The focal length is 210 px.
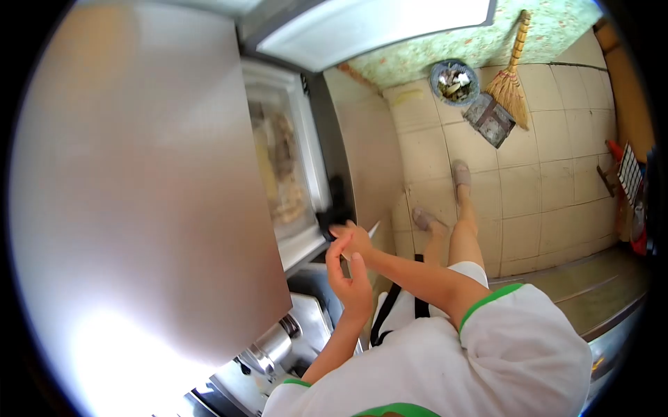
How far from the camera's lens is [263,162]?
466 millimetres

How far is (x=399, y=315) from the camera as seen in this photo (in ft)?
1.305

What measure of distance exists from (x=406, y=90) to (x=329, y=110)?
75.0 centimetres

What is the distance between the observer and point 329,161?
583 mm

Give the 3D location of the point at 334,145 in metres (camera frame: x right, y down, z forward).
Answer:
(0.001, -0.149, 0.564)

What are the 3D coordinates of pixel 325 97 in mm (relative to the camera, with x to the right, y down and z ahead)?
(-24, -283, 542)

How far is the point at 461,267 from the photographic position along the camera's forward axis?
0.450 m

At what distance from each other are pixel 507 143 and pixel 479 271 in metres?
0.821

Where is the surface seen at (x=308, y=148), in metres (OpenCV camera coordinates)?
(-0.069, -0.138, 0.557)

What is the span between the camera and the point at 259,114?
0.443 m

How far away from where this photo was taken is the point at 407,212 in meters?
1.236

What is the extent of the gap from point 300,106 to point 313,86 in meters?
0.072

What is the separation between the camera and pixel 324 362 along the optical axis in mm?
309

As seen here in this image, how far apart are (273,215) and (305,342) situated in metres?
0.511

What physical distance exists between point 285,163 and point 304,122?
0.135 meters

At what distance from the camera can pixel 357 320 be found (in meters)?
0.311

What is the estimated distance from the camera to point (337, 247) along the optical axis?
1.062 feet
